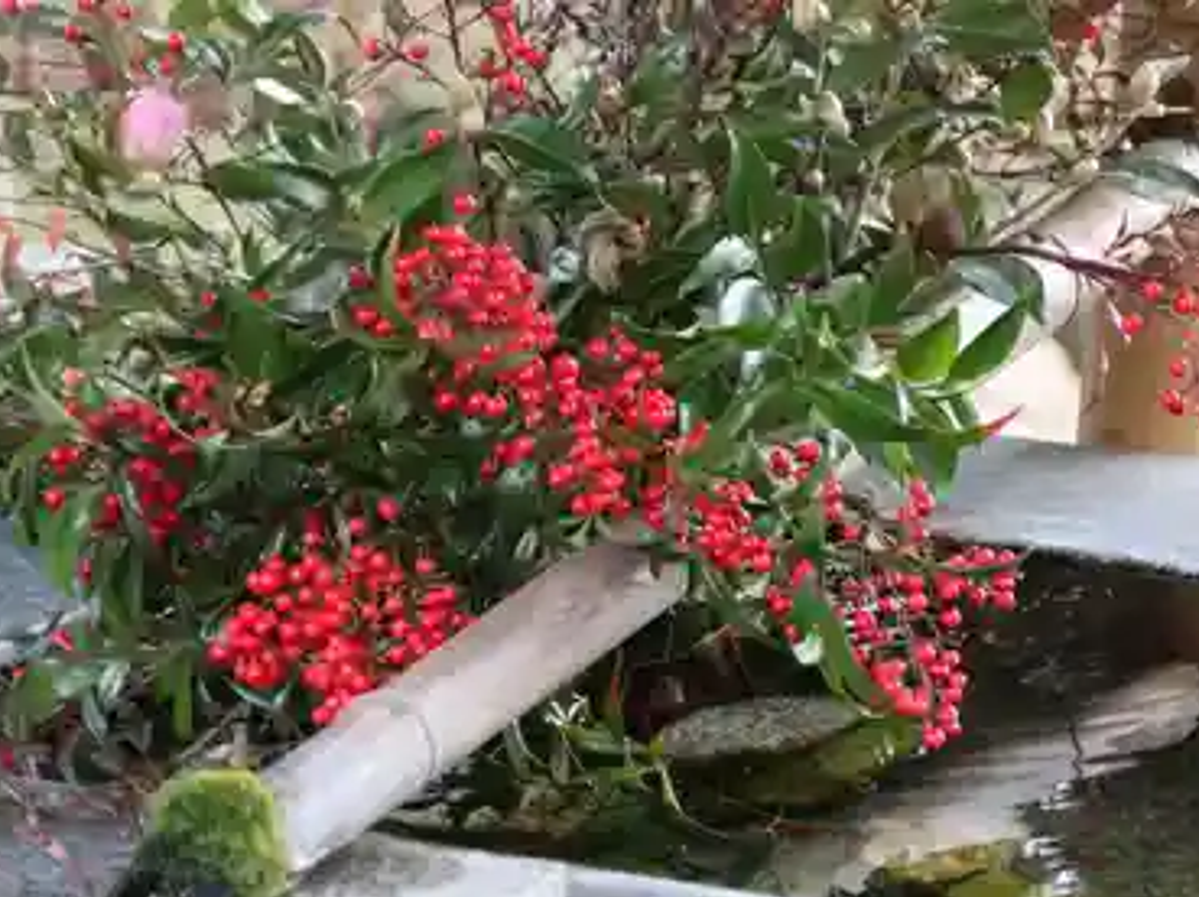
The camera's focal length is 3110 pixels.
In reality, the red berry cluster located at x=528, y=372 is 8 cm wide.
The true width of the green leaf located at x=830, y=645 is 2 cm.
Measured from the camera, the green moss on bamboo located at x=216, y=840 is 119 cm away.
